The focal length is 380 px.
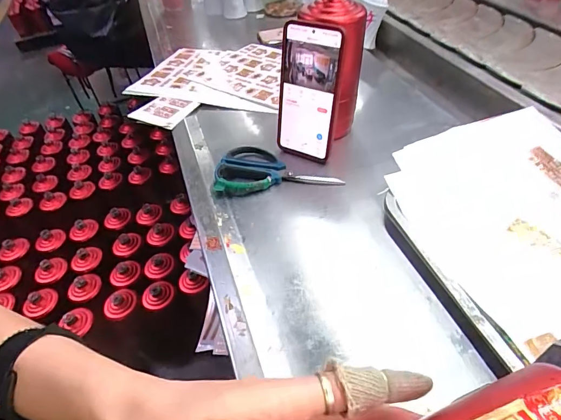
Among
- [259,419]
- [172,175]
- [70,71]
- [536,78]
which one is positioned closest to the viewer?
[259,419]

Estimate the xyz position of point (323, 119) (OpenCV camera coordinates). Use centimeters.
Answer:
(5.6, -11.9, 49.9)

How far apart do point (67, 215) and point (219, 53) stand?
0.702 metres

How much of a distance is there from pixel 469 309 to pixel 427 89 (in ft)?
1.793

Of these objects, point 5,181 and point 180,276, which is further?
point 5,181

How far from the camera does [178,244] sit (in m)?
1.039

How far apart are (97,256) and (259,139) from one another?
0.601m

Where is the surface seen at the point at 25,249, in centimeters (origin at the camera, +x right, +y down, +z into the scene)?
(-70.6, 11.0, 105.8)

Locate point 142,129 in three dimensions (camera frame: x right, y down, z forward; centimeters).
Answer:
(-49.5, -28.9, 137.2)

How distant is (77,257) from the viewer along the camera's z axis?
97.7 centimetres

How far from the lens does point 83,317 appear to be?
1.117ft

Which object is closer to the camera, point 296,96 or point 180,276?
point 296,96

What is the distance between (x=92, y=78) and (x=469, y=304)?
1.818 m

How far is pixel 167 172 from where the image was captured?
1.239 metres

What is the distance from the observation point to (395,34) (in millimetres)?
832

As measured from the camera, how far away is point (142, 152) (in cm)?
133.7

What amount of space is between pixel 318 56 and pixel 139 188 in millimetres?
935

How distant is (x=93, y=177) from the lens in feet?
4.077

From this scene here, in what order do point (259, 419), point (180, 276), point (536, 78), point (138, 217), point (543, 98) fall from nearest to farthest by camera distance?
point (259, 419) → point (543, 98) → point (536, 78) → point (180, 276) → point (138, 217)

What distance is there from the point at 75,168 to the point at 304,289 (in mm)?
1150

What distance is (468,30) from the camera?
0.762m

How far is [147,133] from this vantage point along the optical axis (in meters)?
1.362

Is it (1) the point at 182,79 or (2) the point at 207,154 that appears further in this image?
(1) the point at 182,79
